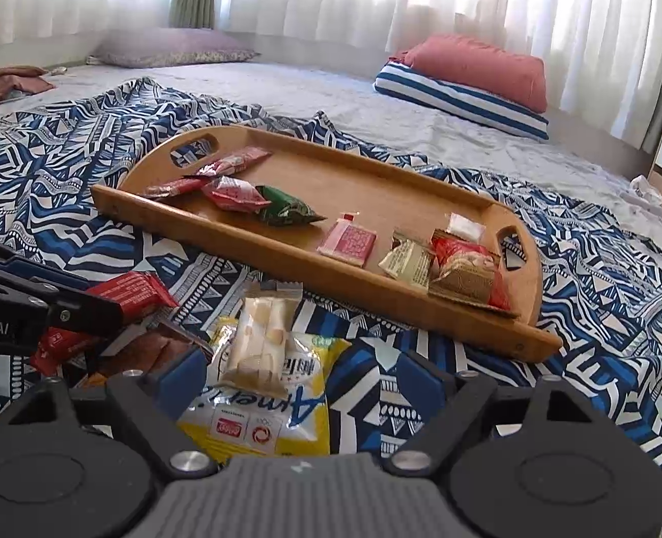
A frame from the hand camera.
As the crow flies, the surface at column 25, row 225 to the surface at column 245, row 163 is 23.2 cm.
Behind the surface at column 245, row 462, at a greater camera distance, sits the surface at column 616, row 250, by 42.2 cm.
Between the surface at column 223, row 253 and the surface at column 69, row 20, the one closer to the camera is the surface at column 223, row 253.
